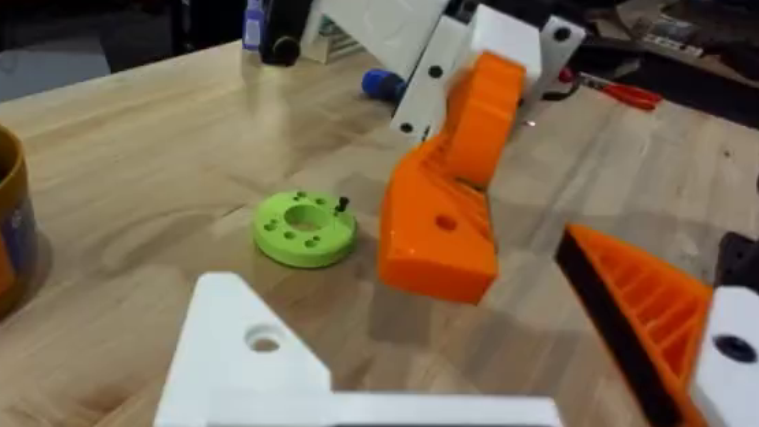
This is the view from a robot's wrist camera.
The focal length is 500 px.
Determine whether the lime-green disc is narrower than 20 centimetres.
yes
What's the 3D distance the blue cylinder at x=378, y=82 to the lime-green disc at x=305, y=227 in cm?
A straight line from the blue cylinder to the lime-green disc would be 31.1 centimetres long.
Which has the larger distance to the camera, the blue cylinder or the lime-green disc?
When the blue cylinder and the lime-green disc are compared by camera distance, the farther is the blue cylinder.
